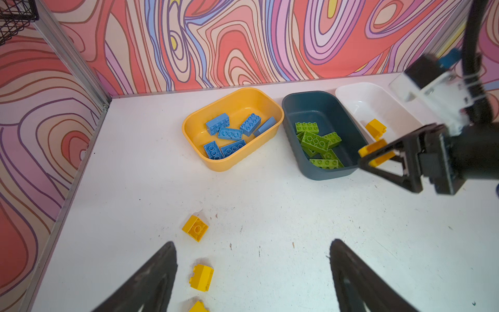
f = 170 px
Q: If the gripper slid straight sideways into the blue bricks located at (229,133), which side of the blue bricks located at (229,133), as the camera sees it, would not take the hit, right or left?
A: Left.
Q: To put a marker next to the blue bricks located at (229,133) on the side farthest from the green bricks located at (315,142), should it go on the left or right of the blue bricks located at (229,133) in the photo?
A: Left.
